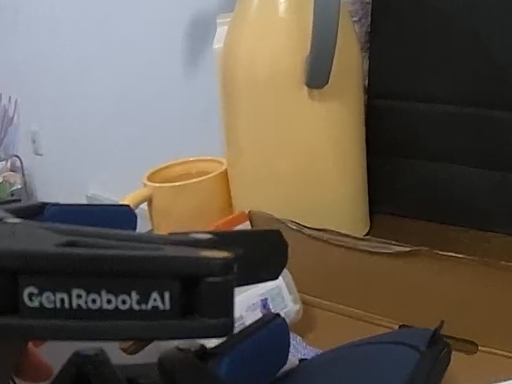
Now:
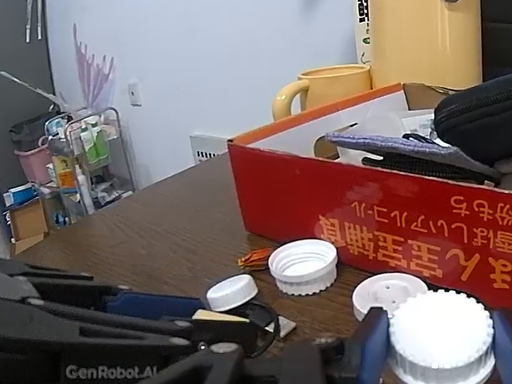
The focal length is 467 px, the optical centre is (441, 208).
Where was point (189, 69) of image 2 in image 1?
[81, 122]
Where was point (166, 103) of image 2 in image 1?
[63, 155]
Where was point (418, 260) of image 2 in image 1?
out of view
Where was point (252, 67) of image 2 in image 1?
[139, 127]
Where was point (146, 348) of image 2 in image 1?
on the gripper
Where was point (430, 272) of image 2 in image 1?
out of view
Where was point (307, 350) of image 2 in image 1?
on the gripper
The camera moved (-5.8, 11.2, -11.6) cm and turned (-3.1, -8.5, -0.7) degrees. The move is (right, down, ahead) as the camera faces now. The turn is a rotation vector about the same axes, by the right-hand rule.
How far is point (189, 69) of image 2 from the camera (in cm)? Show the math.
In image 1: (81, 122)
Lens distortion: too large to triangulate
Depth by eye ≈ 115.1 cm
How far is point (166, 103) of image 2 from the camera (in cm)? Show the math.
In image 1: (63, 155)
Lens distortion: too large to triangulate
Depth by eye ≈ 127.0 cm
